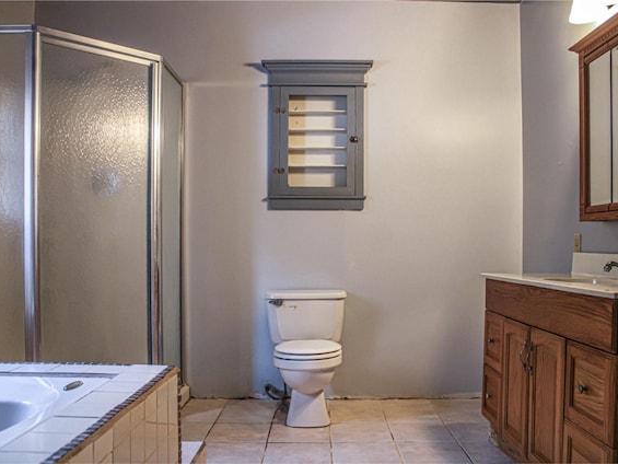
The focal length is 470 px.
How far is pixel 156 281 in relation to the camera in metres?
2.45

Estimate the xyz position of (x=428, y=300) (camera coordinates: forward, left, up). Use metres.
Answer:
(2.88, -0.73, -0.42)

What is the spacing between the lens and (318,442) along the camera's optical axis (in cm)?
222

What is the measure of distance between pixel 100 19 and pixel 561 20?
264cm

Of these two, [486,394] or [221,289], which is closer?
[486,394]

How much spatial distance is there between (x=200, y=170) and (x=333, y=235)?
91 centimetres

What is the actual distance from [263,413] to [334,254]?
1002 millimetres

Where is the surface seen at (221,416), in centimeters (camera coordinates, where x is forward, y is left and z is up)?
(255, 48, -102)

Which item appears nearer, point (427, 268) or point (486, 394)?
point (486, 394)

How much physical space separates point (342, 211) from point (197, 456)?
169 centimetres

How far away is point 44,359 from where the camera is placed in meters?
2.11

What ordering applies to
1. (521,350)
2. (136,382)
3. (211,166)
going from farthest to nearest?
(211,166) → (521,350) → (136,382)

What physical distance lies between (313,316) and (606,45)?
6.17 ft

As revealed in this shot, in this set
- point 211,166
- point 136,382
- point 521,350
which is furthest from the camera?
point 211,166

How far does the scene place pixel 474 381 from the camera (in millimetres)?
2874

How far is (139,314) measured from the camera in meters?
2.43

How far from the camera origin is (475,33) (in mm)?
2888

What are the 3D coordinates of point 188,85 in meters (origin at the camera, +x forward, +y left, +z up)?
(2.84, 0.74, 0.90)

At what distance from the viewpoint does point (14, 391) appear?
1242 millimetres

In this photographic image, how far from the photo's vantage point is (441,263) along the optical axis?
2875 mm

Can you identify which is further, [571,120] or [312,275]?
[312,275]

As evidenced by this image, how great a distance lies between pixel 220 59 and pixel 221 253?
119 centimetres

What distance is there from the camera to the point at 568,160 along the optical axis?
2373 millimetres
